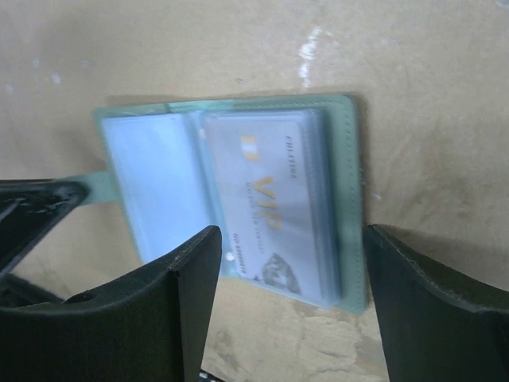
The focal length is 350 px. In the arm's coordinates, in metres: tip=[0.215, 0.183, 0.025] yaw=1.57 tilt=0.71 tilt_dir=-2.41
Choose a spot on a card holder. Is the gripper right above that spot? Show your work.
Card holder: pixel (242, 165)
Where the gripper would land: (297, 228)
Error right in the image ≈ -0.028 m
Error up in the image ≈ 0.025 m
Image right, in the arm's axes = (cos(yaw), sin(yaw)) = (cos(1.57), sin(1.57)) = (0.001, 1.000)
Image up, in the arm's axes = (-sin(yaw), cos(yaw)) = (-1.000, 0.001)
Move = error right × image right + error up × image up = -0.028 × (0.001, 1.000) + 0.025 × (-1.000, 0.001) = (-0.025, -0.028) m
Target = tip + move = (0.215, 0.183) + (-0.025, -0.028) = (0.190, 0.155) m
Length of the move = √((-0.025)² + (-0.028)²) = 0.038 m
Lined up (within 0.02 m)? 0.038 ≥ 0.02, so no
